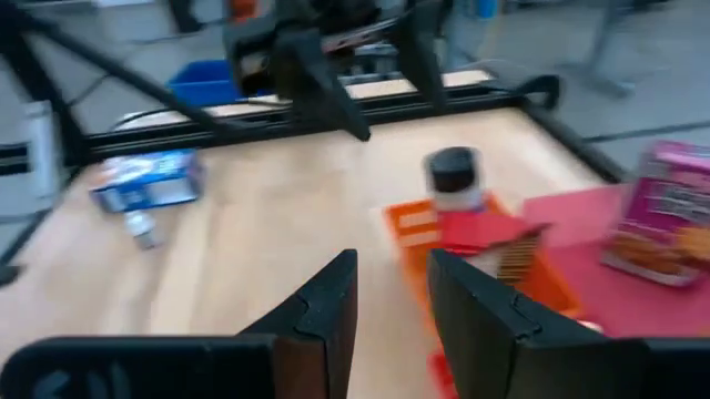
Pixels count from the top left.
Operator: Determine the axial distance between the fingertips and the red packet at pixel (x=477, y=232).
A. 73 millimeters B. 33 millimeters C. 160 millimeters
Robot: C
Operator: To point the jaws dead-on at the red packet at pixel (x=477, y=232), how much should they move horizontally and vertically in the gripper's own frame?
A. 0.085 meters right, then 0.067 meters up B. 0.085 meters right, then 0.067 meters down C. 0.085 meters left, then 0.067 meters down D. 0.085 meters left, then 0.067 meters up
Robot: B
